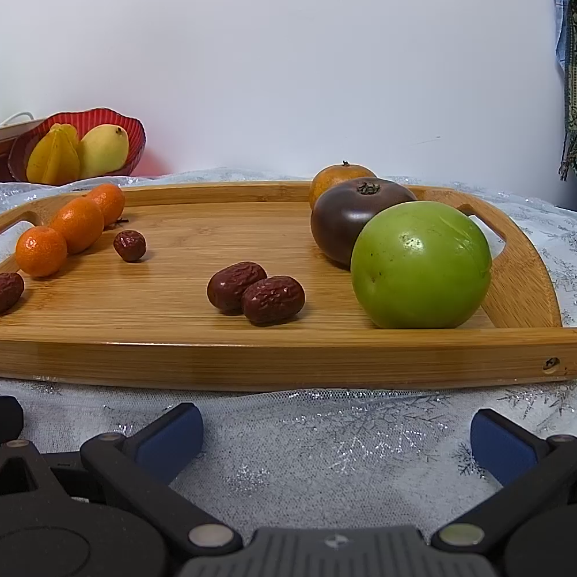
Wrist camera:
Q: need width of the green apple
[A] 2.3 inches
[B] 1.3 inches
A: [A]
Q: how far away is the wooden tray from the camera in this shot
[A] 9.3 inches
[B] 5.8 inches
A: [B]
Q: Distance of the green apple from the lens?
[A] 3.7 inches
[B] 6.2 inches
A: [B]
